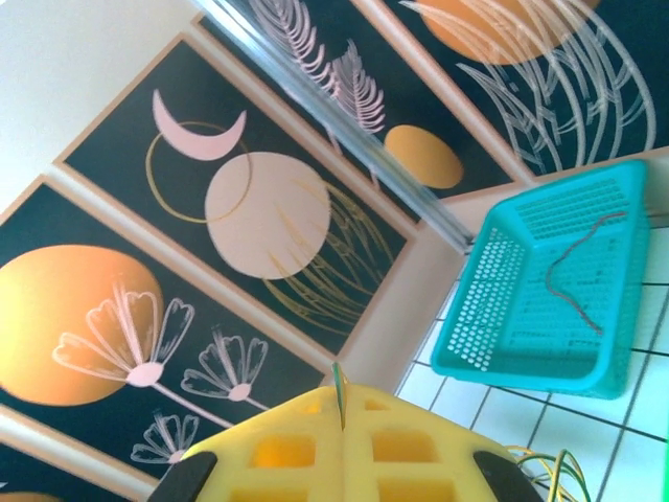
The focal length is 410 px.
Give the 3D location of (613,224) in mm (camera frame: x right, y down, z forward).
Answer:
(436, -49, 640)

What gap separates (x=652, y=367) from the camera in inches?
19.25

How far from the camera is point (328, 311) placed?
33.85 inches

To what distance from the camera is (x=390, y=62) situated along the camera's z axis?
67.3 cm

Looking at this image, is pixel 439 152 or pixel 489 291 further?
pixel 439 152

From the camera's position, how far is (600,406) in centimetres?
50.6

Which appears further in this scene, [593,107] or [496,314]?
[496,314]

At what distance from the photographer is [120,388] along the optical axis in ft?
2.269

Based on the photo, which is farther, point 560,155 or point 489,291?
point 489,291

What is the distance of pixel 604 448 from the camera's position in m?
0.475

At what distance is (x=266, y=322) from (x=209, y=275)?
0.141 metres

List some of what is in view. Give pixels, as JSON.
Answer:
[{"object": "dark brown cable", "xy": [548, 276]}]

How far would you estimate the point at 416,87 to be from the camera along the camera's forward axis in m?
0.688

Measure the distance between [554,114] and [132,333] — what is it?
74.8cm

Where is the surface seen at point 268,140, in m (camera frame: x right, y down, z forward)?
(-0.130, -0.226, 0.815)

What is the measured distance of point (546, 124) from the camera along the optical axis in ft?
1.993

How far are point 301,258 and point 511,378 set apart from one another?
0.463 m

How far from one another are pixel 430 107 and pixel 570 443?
54.4 centimetres
